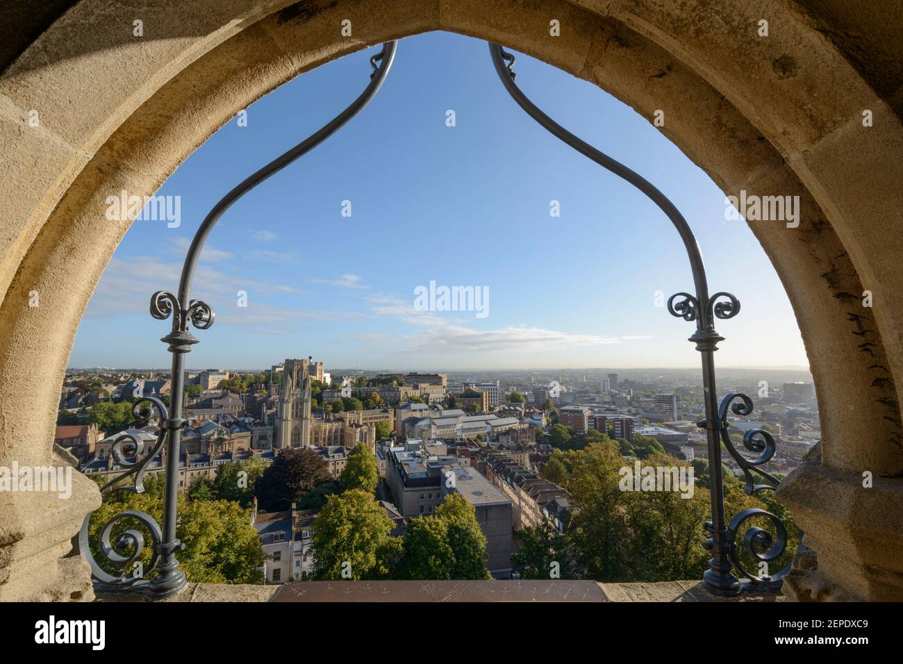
- What is the distance between the stone ledge seen at x=453, y=585 and the curved metal railing bar seen at x=174, y=420, measured point to point in centimetres? Leave out the unit.
= 67.5
- Work out how long the curved metal railing bar seen at x=174, y=420 is. Use centimetres. Leave out the unit.
= 126.5
- How long is the stone ledge seen at x=453, y=585 from one end to the other in centimetres? Leave out the unit.
= 140.6
- Estimate the distance between the camera and the curved metal railing bar seen at x=174, y=420. Use centimetres. Leave out the unit.
= 97.5
